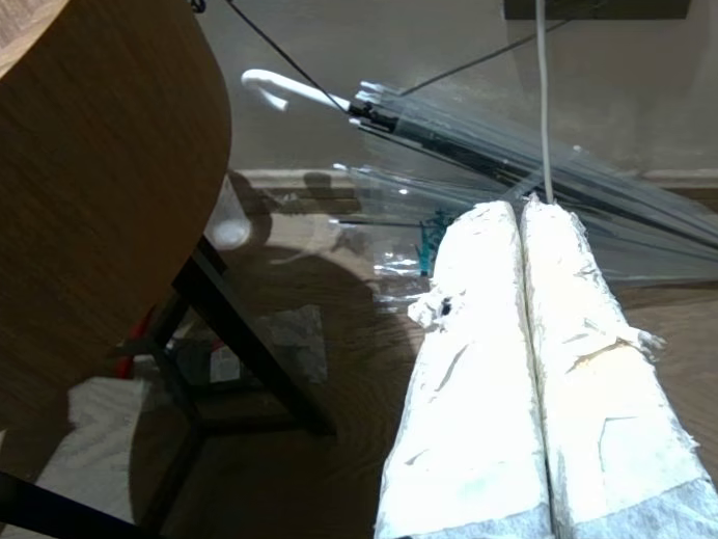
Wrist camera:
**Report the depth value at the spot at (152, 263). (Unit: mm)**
I'd say 371mm.

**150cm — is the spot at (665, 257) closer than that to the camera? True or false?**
True.

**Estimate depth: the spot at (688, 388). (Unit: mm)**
It's 713mm away.

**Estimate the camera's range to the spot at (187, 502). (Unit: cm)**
Roughly 79.1cm.

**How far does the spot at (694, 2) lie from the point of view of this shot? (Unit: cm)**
I'd estimate 58.7cm.

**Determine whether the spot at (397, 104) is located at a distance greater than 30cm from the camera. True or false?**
True.

